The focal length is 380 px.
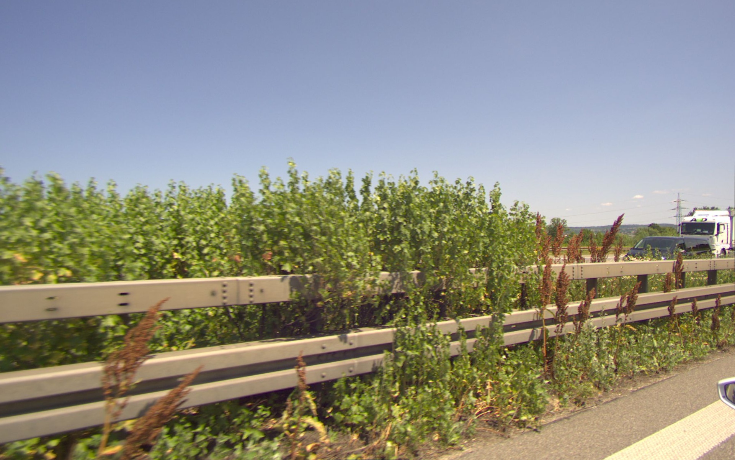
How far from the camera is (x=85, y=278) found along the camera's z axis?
2311 mm

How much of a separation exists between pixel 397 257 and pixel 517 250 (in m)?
1.76

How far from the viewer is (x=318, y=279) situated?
2819mm

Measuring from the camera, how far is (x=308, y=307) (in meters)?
2.80

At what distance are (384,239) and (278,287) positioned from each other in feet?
3.21

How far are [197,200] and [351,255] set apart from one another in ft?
6.07

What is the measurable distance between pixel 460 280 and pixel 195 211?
261 cm

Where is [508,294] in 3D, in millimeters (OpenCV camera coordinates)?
(1337, 578, 3655)

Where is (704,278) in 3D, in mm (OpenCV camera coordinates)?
(6325, 833, 7122)

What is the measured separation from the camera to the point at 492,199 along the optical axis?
3941 millimetres

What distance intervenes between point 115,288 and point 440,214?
2.37 metres

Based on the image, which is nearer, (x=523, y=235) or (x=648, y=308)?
(x=523, y=235)

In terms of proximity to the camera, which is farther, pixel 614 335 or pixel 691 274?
pixel 691 274

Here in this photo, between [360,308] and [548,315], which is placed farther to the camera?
[548,315]

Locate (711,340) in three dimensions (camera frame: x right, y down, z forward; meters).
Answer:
(4.68, 1.42, 5.18)

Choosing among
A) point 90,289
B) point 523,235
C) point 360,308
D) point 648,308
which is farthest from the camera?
point 648,308

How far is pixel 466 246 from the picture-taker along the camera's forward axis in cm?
362

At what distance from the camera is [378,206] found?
136 inches

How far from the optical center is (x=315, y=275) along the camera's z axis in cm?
288

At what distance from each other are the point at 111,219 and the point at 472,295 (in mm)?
3239

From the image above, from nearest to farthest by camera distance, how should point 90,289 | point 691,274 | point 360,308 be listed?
1. point 90,289
2. point 360,308
3. point 691,274

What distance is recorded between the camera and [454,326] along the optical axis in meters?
3.31

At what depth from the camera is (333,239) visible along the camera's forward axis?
106 inches
